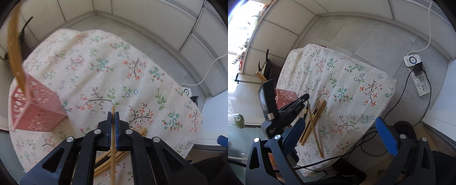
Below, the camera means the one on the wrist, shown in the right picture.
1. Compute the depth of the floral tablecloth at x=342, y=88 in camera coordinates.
236 mm, roughly.
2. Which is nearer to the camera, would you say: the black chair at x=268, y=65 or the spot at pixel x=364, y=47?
Looks like the spot at pixel x=364, y=47.
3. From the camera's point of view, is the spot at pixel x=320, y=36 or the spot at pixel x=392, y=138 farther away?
The spot at pixel x=320, y=36 is more distant.
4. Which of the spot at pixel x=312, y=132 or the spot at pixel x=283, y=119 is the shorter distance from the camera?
the spot at pixel x=283, y=119
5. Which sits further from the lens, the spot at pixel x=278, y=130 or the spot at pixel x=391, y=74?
The spot at pixel x=391, y=74, I'd say.
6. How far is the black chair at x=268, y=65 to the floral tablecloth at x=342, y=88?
Around 1032 mm, point to point.
